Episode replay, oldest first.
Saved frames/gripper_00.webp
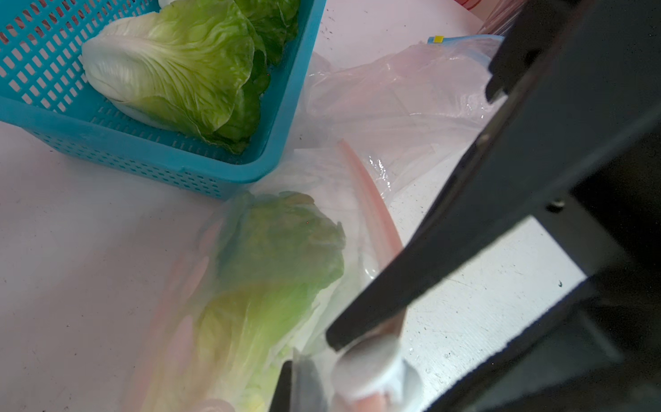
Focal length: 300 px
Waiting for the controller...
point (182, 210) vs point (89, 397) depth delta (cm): 8
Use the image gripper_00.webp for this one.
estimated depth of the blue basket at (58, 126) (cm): 19
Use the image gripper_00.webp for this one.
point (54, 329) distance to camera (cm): 22
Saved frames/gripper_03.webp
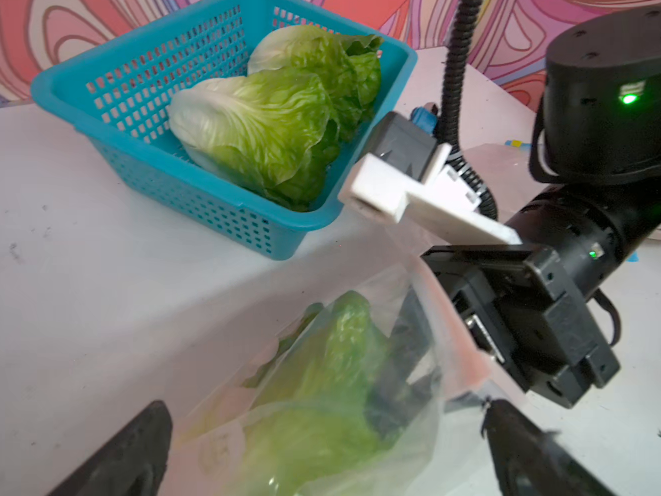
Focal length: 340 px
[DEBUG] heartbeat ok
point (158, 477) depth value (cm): 9
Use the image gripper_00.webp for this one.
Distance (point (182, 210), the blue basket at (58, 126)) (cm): 12
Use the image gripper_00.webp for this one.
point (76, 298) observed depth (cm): 23
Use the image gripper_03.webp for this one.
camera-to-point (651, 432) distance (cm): 32
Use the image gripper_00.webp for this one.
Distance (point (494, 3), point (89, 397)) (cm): 85
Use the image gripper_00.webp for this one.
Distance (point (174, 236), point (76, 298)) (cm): 9
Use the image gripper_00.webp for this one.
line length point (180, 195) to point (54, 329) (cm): 15
